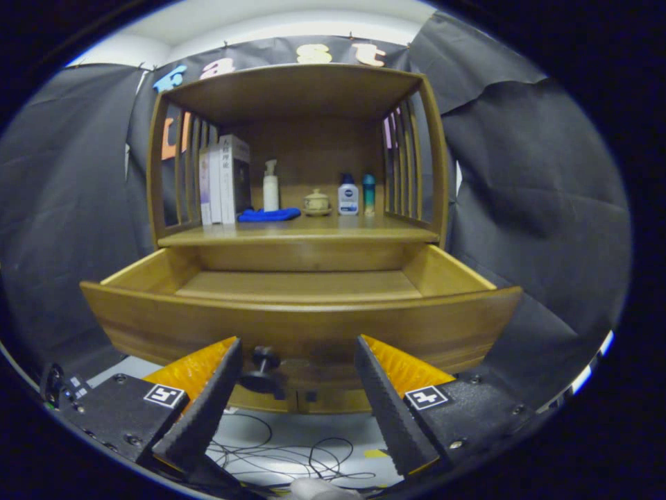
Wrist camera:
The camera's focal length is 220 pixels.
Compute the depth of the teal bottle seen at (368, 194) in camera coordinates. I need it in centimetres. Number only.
65.6
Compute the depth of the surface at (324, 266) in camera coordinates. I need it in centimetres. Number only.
46.6
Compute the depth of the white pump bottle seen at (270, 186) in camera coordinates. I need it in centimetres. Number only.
60.4
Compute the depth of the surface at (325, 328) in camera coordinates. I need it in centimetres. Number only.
13.9
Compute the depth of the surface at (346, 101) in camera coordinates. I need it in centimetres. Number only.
45.6
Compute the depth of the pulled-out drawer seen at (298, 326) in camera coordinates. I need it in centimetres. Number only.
13.8
